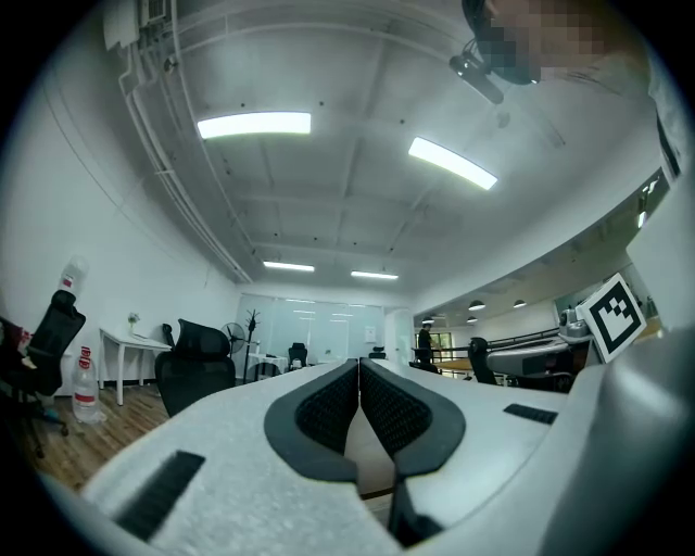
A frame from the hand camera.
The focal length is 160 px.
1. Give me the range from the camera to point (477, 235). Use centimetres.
299.7
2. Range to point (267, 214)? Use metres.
3.318
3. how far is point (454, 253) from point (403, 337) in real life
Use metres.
3.039
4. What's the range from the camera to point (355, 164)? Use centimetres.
235.2
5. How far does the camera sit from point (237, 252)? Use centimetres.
379.6
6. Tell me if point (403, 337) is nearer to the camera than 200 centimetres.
no
